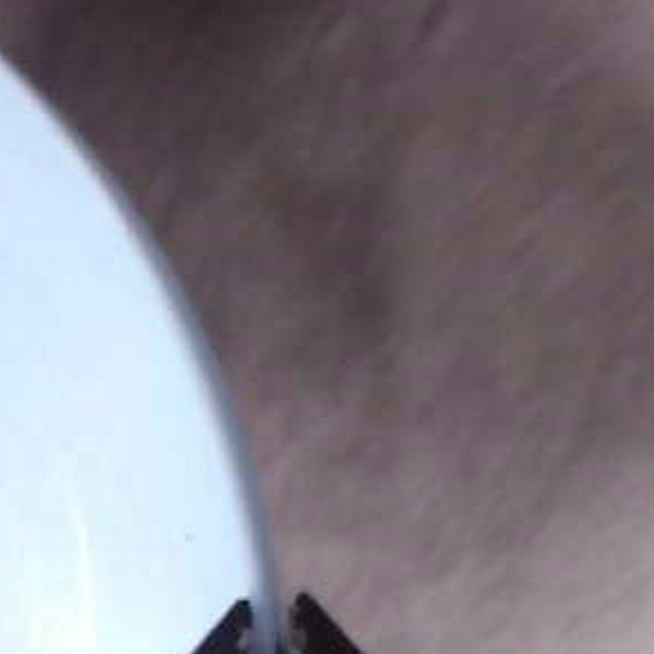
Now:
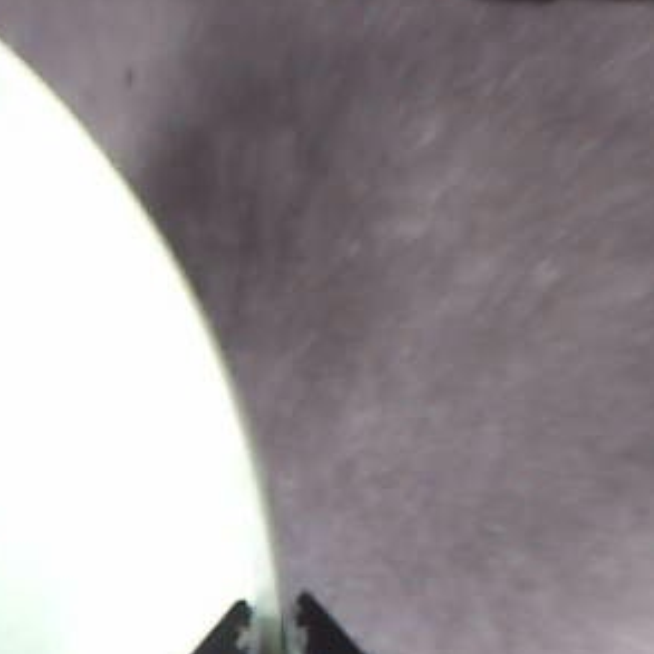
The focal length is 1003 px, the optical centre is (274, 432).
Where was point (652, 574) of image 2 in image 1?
[318, 490]
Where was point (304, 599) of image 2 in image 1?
on the gripper
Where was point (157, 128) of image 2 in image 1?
out of view
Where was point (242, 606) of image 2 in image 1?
on the gripper
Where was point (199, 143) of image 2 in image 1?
out of view
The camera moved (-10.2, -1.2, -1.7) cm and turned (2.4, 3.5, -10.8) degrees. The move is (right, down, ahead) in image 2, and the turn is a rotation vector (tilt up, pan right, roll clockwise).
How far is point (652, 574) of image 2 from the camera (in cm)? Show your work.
Same point in image 1: (318, 490)
Lens distortion: small
Without the rotation = (318, 490) rotated by (-2.4, -3.5, 10.8) degrees = (241, 533)
Shift in x = 241 - 652 = -411 px
Pixels from centre = 241 - 274 = -33 px
Depth = (focal length * move right - pixels from centre * move ahead) / shift = (1003 * (-10.2) - (-33) * (-1.7)) / (-411) = (-10230.6 - 56.1) / (-411) = -10286.7 / (-411) = 25.0 cm
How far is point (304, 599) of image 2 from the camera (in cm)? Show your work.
Same point in image 1: it moves with the camera, so can't triangulate
Depth ~ 13.0 cm
